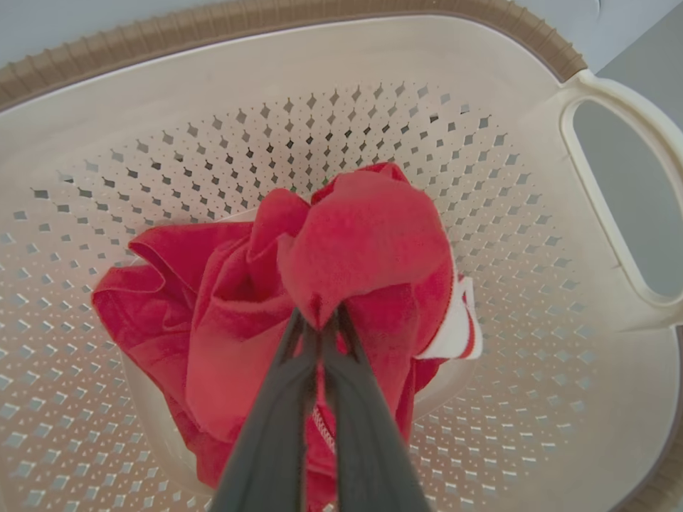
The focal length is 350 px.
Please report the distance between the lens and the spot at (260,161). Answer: 22.8cm
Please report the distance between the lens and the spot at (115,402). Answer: 21.1cm
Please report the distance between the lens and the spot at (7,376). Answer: 16.1cm
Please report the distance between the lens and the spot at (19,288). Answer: 18.0cm
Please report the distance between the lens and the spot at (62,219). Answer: 19.1cm
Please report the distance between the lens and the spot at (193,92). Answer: 16.9cm
